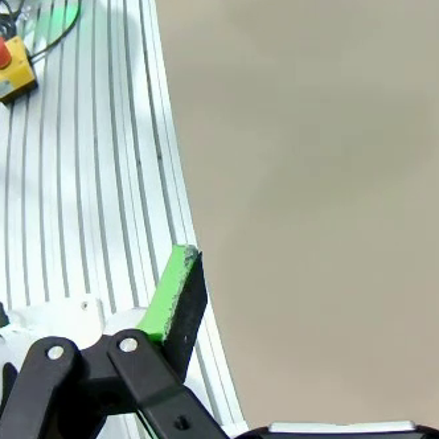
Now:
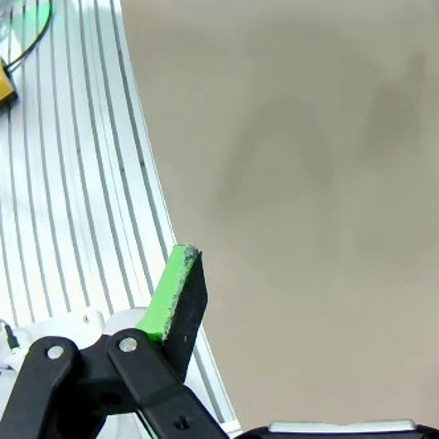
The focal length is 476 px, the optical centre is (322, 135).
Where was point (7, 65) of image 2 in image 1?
[30, 55]
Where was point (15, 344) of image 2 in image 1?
[6, 322]
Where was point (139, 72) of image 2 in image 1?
[168, 55]
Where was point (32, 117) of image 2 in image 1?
[51, 106]
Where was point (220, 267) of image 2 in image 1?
[235, 244]
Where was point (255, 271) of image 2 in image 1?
[273, 250]
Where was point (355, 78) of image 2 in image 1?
[382, 73]
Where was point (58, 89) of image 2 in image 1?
[80, 82]
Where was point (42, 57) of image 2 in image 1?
[67, 52]
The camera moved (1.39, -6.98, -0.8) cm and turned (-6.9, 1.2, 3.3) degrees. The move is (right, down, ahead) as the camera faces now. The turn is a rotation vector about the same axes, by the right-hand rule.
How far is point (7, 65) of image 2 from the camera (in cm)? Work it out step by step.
In image 1: (30, 55)
Lens distortion: too large to triangulate
Depth: about 68.3 cm
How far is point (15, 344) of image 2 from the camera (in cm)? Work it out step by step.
In image 1: (6, 322)
Lens distortion: too large to triangulate
Depth: about 44.7 cm
